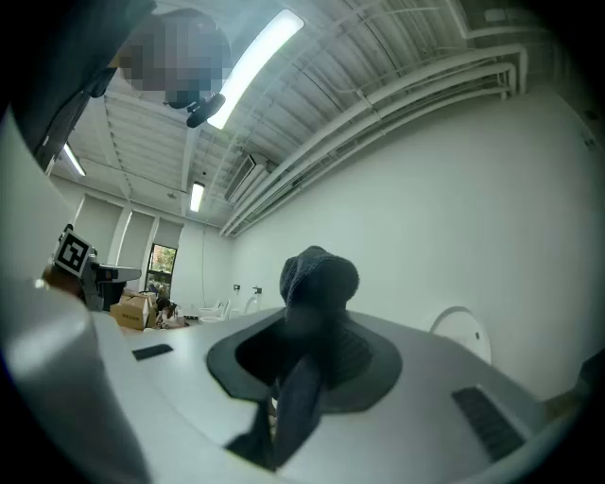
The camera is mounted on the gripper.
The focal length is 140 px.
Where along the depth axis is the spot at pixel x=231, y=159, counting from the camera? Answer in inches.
Approx. 73.2in
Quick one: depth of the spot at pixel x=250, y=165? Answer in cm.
Approx. 171.8cm
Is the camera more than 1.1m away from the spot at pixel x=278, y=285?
Yes
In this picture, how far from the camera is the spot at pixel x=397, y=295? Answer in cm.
Approx. 86.0cm
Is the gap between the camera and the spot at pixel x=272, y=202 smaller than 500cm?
Yes
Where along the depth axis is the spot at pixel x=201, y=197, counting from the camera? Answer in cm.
Approx. 222.9cm
